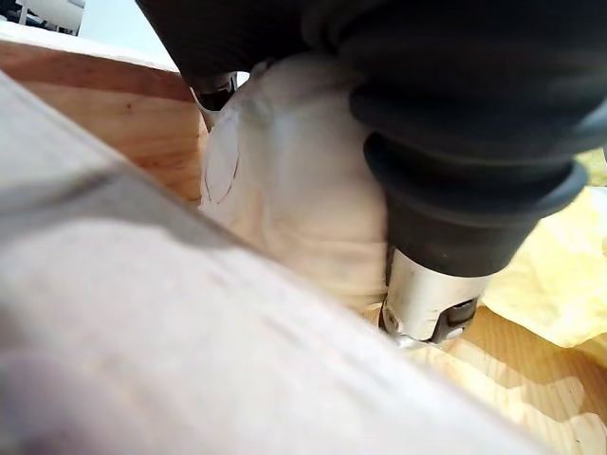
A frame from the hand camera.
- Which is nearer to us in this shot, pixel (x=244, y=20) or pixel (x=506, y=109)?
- Pixel (x=506, y=109)
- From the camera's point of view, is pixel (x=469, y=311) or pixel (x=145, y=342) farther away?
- Pixel (x=469, y=311)
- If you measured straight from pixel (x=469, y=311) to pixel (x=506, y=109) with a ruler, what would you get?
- Approximately 48 millimetres
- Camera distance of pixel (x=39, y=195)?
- Approximately 70 millimetres
